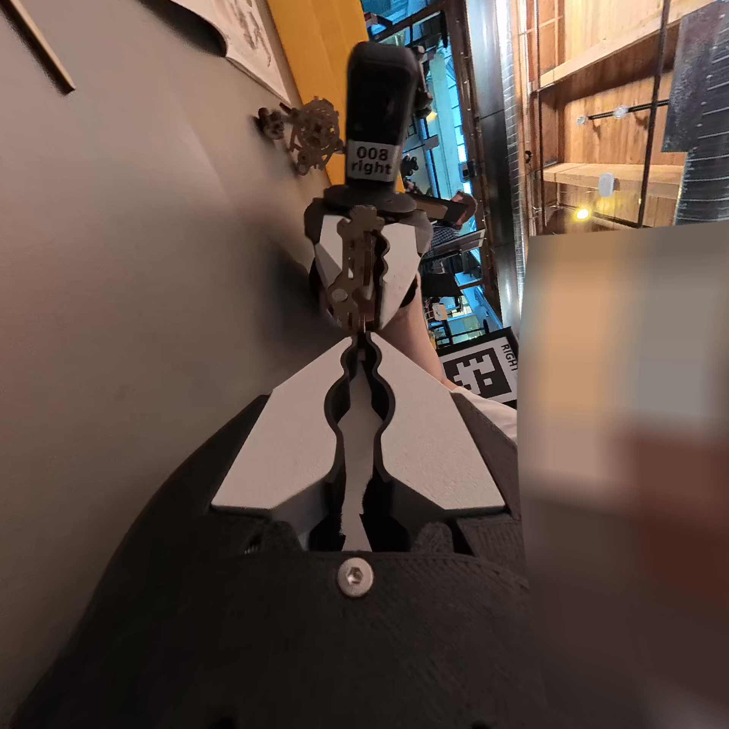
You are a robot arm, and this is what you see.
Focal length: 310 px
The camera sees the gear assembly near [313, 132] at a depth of thirty centimetres.
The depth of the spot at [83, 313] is nine centimetres.
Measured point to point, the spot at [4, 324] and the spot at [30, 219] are three centimetres apart.
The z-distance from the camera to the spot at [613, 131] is three hundred eighty-four centimetres.
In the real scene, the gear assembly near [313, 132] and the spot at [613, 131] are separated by five hundred forty-seven centimetres, point to point.
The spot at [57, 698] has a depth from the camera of four centimetres.
